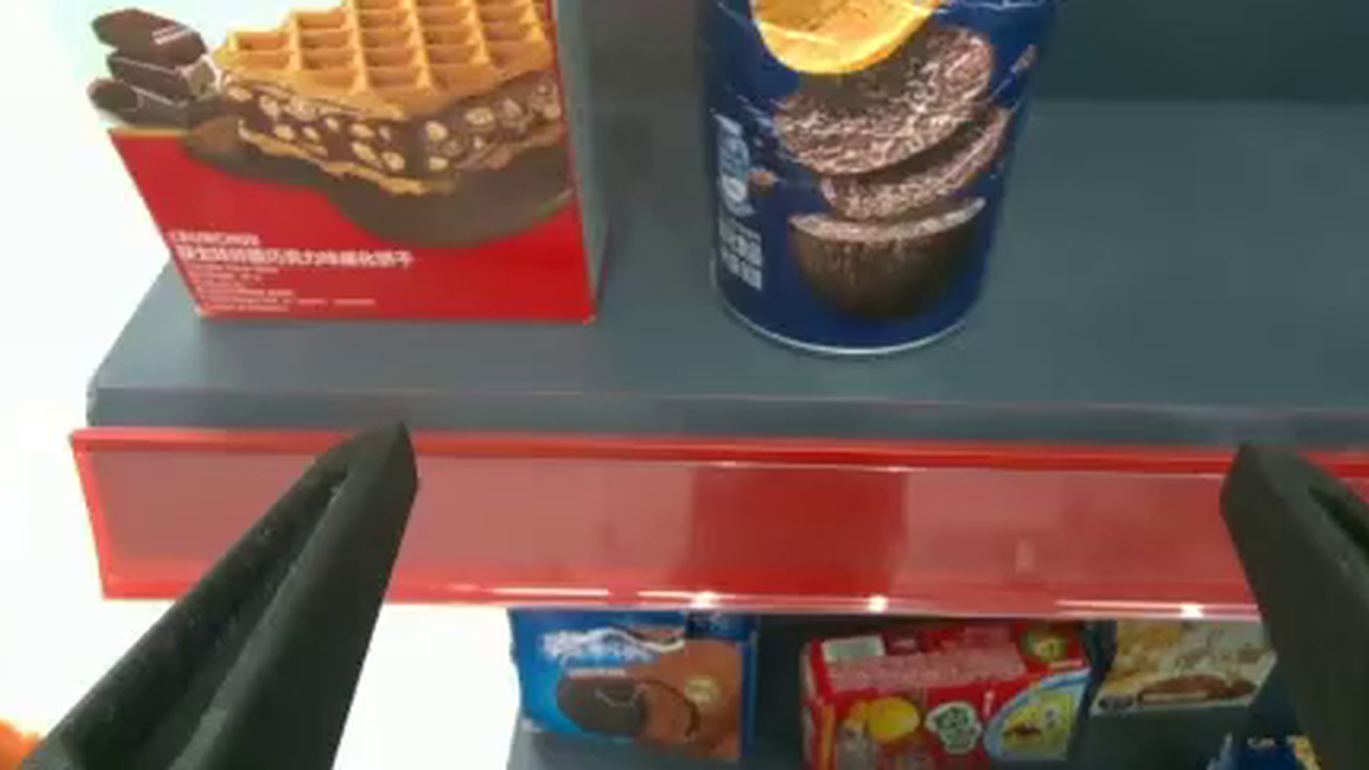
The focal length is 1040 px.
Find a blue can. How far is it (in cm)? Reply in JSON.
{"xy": [870, 135], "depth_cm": 20.1}
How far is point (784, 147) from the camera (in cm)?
20.5
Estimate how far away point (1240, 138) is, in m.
0.291
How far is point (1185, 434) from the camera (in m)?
0.226
